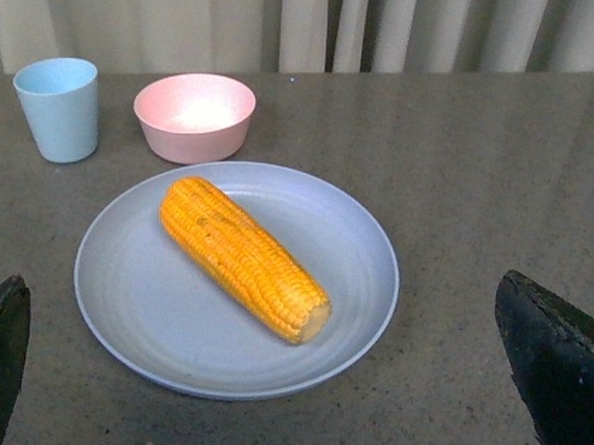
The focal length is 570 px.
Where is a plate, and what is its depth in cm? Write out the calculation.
Location: (152, 308)
Edge pixels: (75, 280), (399, 280)
Apparent span = 399 - 75 = 324 px
True span ≈ 21.7 cm
Depth = focal length · true span / apparent span = 570 · 21.7 / 324 = 38.2 cm
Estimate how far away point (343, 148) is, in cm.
56.5
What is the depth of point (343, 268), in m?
0.41
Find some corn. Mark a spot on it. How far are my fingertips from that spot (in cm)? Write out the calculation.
Where the fingertips would meet: at (258, 289), depth ≈ 10.0 cm
Corn: at (219, 234), depth ≈ 38.6 cm
Forward = object depth - fingertip depth = 38.6 - 10.0 = 28.6 cm
Right of the fingertips ≈ -0.5 cm
Down from the fingertips ≈ 2.7 cm
Total distance = √(forward² + right² + down²) = √(28.6² + (-0.5)² + 2.7²) = 28.7 cm
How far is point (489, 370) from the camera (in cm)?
34.8
